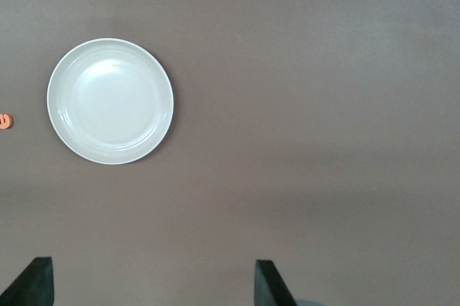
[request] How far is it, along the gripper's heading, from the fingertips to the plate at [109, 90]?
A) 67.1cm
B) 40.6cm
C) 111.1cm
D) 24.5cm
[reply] B
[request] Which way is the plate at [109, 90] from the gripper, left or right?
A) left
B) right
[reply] A
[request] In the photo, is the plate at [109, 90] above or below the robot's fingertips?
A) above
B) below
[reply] A
